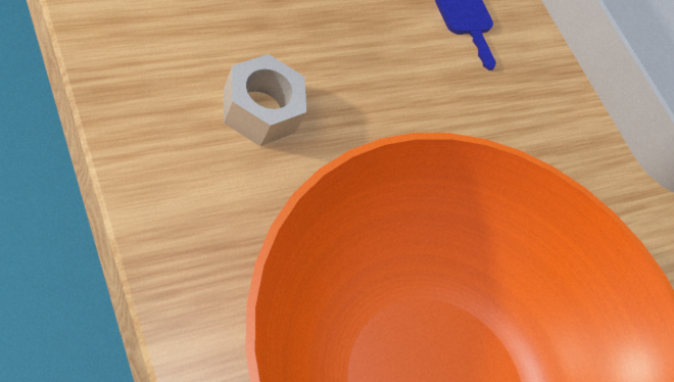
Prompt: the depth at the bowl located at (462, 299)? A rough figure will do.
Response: Approx. 36 cm

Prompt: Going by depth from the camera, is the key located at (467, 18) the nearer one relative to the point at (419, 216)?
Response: No

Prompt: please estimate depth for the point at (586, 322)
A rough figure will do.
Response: Approx. 36 cm

